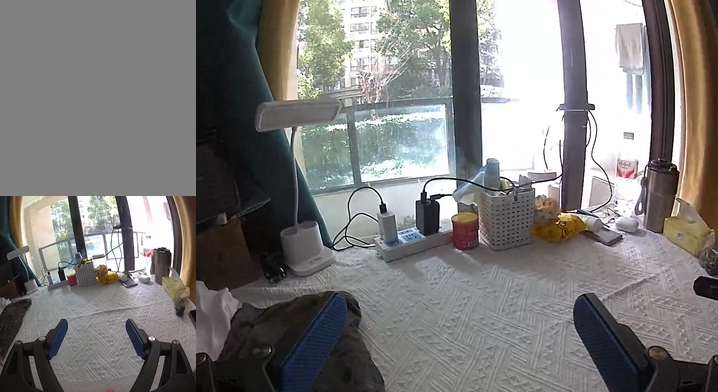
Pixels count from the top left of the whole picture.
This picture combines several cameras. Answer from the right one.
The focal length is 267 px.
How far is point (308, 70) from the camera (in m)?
0.497
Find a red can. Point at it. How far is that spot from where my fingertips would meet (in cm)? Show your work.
Where the fingertips would meet: pixel (459, 288), depth ≈ 13.1 cm
Red can: pixel (465, 231), depth ≈ 53.7 cm
Forward = object depth - fingertip depth = 53.7 - 13.1 = 40.6 cm
Right of the fingertips ≈ 1.1 cm
Down from the fingertips ≈ -1.0 cm
Total distance = sqrt(forward^2 + right^2 + down^2) = sqrt(40.6^2 + 1.1^2 + (-1.0)^2) = 40.6 cm
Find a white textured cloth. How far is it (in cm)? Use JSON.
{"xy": [496, 344], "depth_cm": 30.9}
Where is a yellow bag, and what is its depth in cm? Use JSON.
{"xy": [558, 226], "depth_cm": 53.6}
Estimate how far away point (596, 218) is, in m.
0.589
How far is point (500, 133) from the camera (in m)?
0.669
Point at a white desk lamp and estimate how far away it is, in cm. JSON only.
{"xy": [302, 243], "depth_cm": 47.2}
